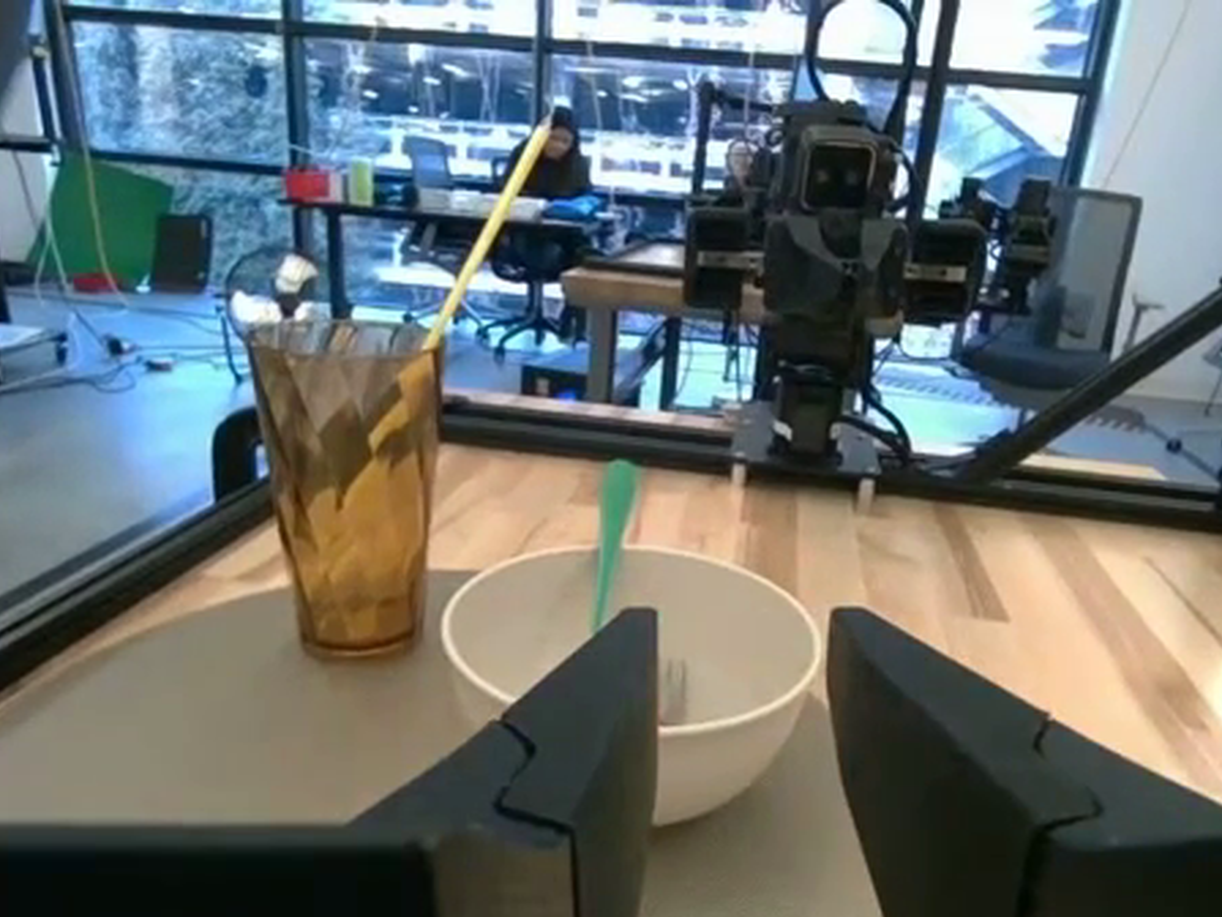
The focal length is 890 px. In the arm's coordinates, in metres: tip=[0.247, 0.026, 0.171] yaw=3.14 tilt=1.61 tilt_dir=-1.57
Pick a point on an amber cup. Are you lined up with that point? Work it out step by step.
Amber cup: at (345, 372)
Spot straight below the gripper: below the image
Gap right in the image ≈ -0.152 m
Gap up in the image ≈ 0.288 m
Image right, in the arm's axes = (cos(yaw), sin(yaw)) = (cos(3.14), sin(3.14)) = (-1.000, 0.002)
Image up, in the arm's axes = (-sin(yaw), cos(yaw)) = (-0.002, -1.000)
Move = gap right · image right + gap up · image up = -0.152 · (-1.000, 0.002) + 0.288 · (-0.002, -1.000) = (0.151, -0.288) m
New position = tip + move = (0.247, 0.026) + (0.151, -0.288) = (0.398, -0.262) m
Length of the move = √(0.151² + (-0.288)²) = 0.325 m
Lined up (within 0.02 m)? 0.325 ≥ 0.02, so no
